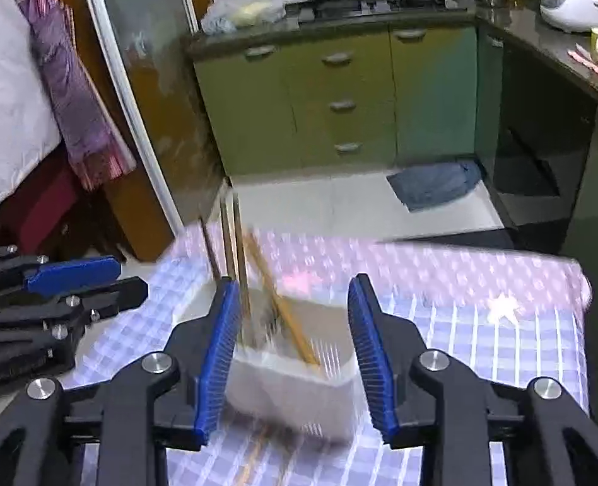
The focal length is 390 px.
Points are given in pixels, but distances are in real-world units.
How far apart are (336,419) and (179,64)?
1.620 meters

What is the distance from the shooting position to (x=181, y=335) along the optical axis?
0.096 meters

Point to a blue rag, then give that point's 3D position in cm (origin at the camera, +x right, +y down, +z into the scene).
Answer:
[437, 181], at (67.4, -28.5, 178.8)

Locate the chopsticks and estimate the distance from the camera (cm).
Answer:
[288, 320], 28.6 cm

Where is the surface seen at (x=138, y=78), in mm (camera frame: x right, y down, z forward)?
(-563, -562, 1184)

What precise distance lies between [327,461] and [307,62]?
5.100 ft

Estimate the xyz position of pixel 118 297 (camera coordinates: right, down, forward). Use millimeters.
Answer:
(-95, 31, 189)

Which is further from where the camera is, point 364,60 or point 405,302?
point 364,60

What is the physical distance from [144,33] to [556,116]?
4.697ft

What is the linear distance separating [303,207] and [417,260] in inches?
54.32

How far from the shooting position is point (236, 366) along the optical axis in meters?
0.276

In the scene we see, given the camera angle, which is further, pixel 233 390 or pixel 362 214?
pixel 362 214

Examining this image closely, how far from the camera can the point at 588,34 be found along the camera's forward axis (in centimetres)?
94.0

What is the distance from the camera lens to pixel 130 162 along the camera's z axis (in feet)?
4.259

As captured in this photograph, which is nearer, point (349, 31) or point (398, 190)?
point (349, 31)

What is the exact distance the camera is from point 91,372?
440 millimetres

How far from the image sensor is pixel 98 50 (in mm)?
1017

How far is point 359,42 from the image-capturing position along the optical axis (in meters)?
1.459

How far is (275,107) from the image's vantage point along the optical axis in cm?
169.9
